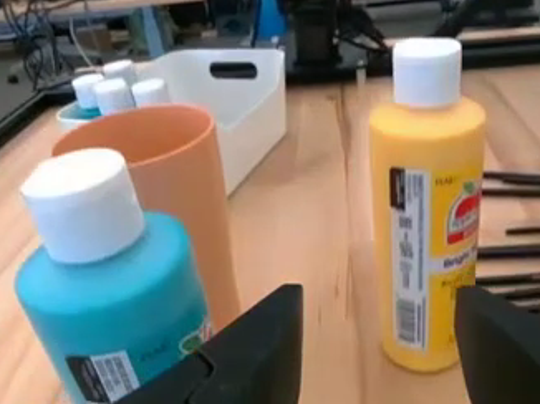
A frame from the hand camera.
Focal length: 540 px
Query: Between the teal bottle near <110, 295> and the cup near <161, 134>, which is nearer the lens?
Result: the teal bottle
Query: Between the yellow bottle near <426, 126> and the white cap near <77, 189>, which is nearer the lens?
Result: the white cap
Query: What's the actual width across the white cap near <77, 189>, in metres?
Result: around 0.025 metres
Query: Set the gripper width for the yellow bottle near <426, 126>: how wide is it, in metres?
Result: around 0.045 metres
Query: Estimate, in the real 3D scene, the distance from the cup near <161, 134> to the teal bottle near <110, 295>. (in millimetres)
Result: around 163 millimetres
